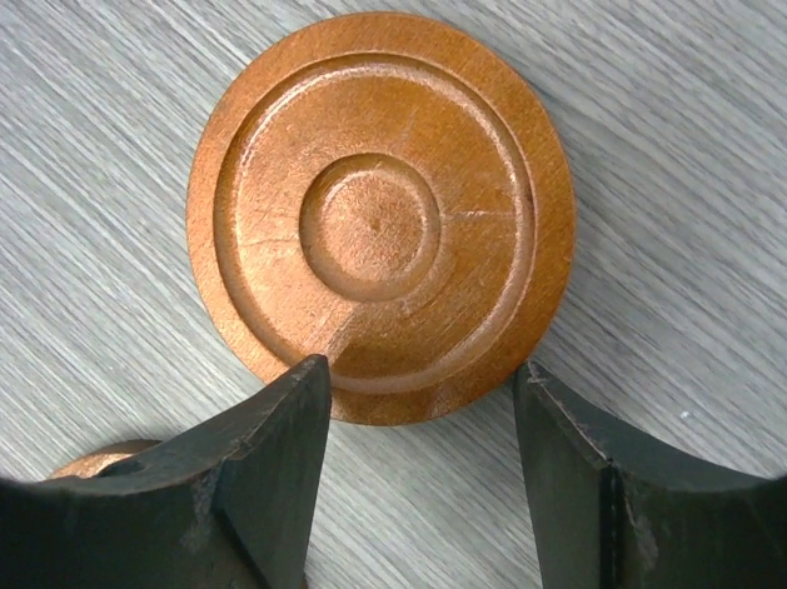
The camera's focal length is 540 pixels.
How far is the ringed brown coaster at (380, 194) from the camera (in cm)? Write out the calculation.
True size ≈ 10.6 cm
Edges: (207, 123), (556, 309)
Size in the image = √((556 − 207)² + (309 − 123)²) = 395 px
Depth = focal length × true size / size in the image = 540 × 10.6 / 395 = 14.5 cm
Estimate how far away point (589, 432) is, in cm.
9.3
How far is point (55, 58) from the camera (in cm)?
17.1
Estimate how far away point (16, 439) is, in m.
0.196
